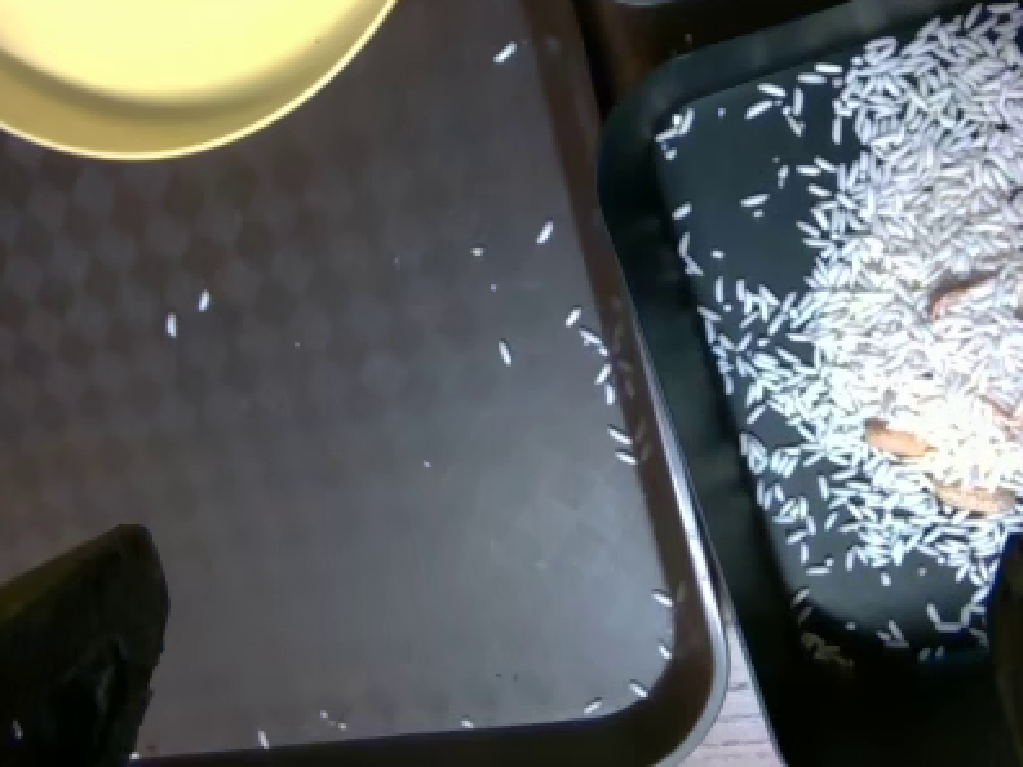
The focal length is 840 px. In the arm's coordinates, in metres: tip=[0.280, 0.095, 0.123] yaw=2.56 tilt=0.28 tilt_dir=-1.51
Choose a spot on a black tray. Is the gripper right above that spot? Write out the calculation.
Black tray: at (910, 714)
Going straight down, the gripper lands at: (647, 344)
Error right in the image ≈ 0.074 m
Error up in the image ≈ -0.104 m
Image right, in the arm's axes = (cos(yaw), sin(yaw)) = (cos(2.56), sin(2.56)) = (-0.836, 0.549)
Image up, in the arm's axes = (-sin(yaw), cos(yaw)) = (-0.549, -0.836)
Move = error right · image right + error up · image up = 0.074 · (-0.836, 0.549) + (-0.104) · (-0.549, -0.836) = (-0.005, 0.128) m
Target = tip + move = (0.280, 0.095) + (-0.005, 0.128) = (0.275, 0.223) m
Length of the move = √((-0.005)² + 0.128²) = 0.128 m
Lined up (within 0.02 m)? 0.128 ≥ 0.02, so no
